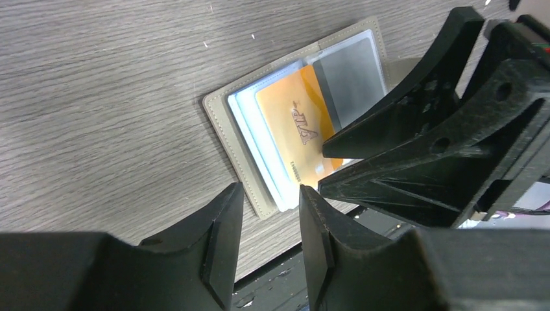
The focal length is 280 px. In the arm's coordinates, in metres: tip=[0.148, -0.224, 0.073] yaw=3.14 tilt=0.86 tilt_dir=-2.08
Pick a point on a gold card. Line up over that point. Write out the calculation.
Gold card: pixel (291, 102)
Going straight down, the gripper lands at: (227, 170)
Offset right in the picture ≈ 0.043 m
Offset up in the picture ≈ 0.049 m
Picture right, in the arm's axes = (cos(yaw), sin(yaw)) = (cos(3.14), sin(3.14)) = (-1.000, 0.002)
Picture up, in the arm's axes = (-sin(yaw), cos(yaw)) = (-0.002, -1.000)
Move = offset right · picture right + offset up · picture up = 0.043 · (-1.000, 0.002) + 0.049 · (-0.002, -1.000) = (-0.043, -0.049) m
Goal = tip + move = (0.148, -0.224) + (-0.043, -0.049) = (0.105, -0.273) m
Length of the move = √((-0.043)² + (-0.049)²) = 0.065 m
Lined up before the move (within 0.02 m)? 0.065 ≥ 0.02, so no
